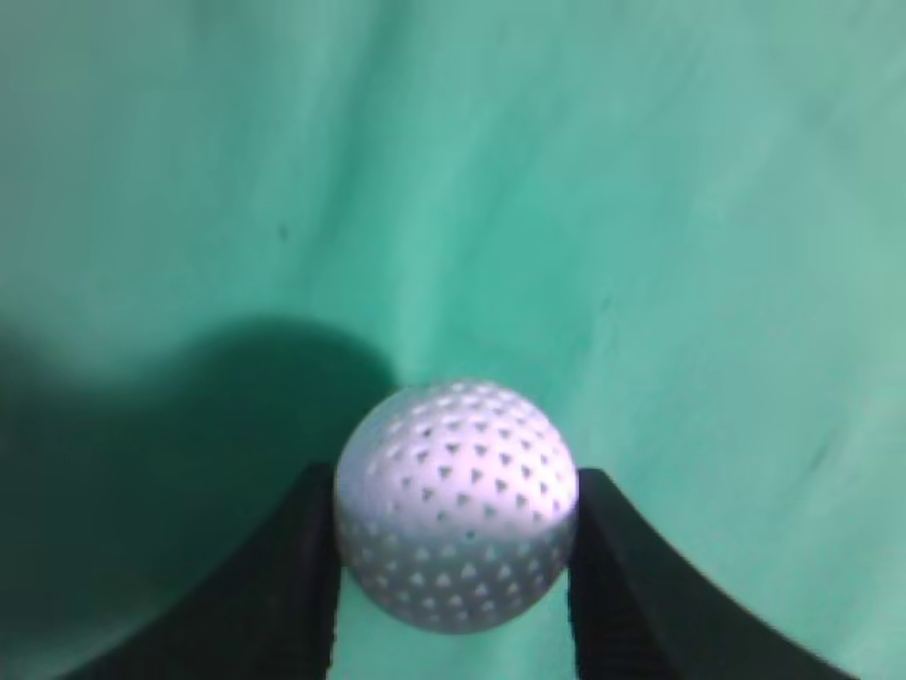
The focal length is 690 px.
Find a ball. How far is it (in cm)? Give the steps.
Location: (457, 485)
Edges: (455, 381), (455, 632)
Apparent size = 632 − 381 = 251 px
True size ≈ 3.8 cm
Distance from the camera = focal length × true size ÷ apparent size = 690 × 3.8 ÷ 251 = 10.4 cm
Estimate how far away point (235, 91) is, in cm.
15.9
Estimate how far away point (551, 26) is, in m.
0.158
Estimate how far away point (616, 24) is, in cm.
15.7
